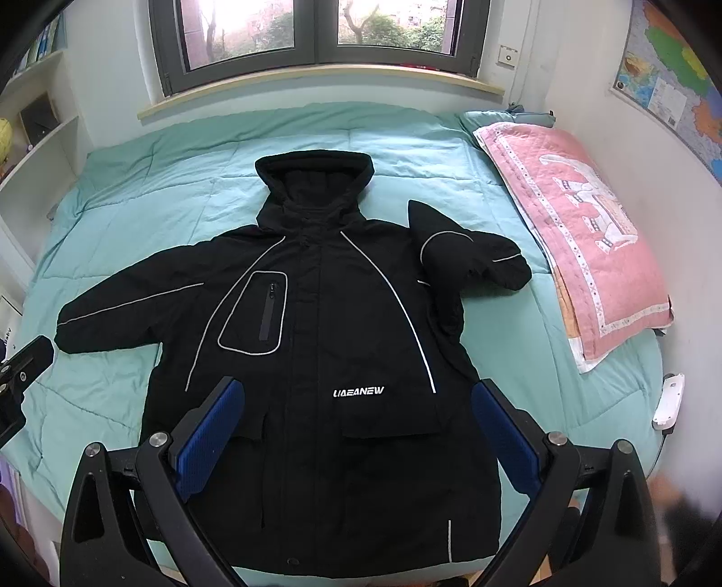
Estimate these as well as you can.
Q: So how far away from us is the large black hooded jacket at pixel x=334, y=342 in this picture?
A: 429 mm.
Q: Tell me the distance from the viewpoint to the teal quilt at pixel x=149, y=180.
A: 675 mm.
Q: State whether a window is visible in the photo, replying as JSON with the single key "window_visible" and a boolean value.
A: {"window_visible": true}
Q: From the camera's point of view, is the pink patterned pillow at pixel x=577, y=225 more than 1100 mm away?
A: Nope.
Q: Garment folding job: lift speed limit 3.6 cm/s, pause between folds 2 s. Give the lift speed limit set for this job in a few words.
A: 3.6 cm/s
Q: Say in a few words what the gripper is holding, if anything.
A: Nothing; it isn't holding anything.
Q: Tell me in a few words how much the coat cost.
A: Can't tell from the photo.
Q: Camera-wise, the surface at x=275, y=169 or the surface at x=262, y=420, which is closer?
A: The surface at x=262, y=420.
